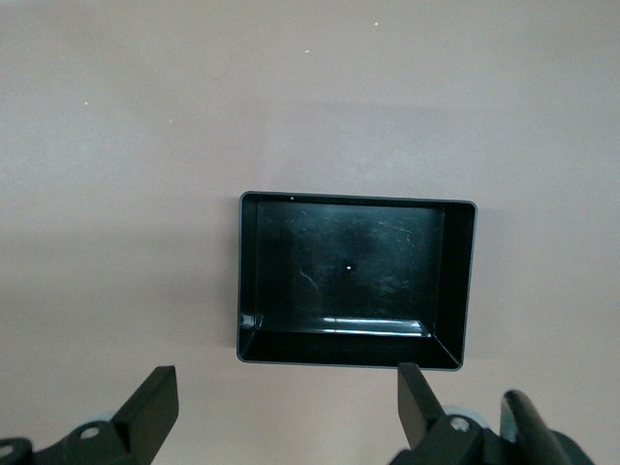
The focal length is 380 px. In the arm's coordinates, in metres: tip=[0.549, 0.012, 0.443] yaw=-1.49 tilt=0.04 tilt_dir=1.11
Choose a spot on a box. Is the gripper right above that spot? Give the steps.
Box: pixel (460, 281)
Spot straight below the gripper: (312, 243)
Offset right in the image ≈ 0.218 m
Offset up in the image ≈ -0.051 m
Image right, in the arm's axes = (cos(yaw), sin(yaw)) = (cos(-1.49), sin(-1.49)) = (0.081, -0.997)
Image up, in the arm's axes = (-sin(yaw), cos(yaw)) = (0.997, 0.081)
Move = offset right · image right + offset up · image up = 0.218 · (0.081, -0.997) + (-0.051) · (0.997, 0.081) = (-0.033, -0.221) m
New position = tip + move = (0.549, 0.012) + (-0.033, -0.221) = (0.516, -0.209) m
Distance to move = √((-0.033)² + (-0.221)²) = 0.223 m
Lined up (within 0.02 m)? 0.223 ≥ 0.02, so no
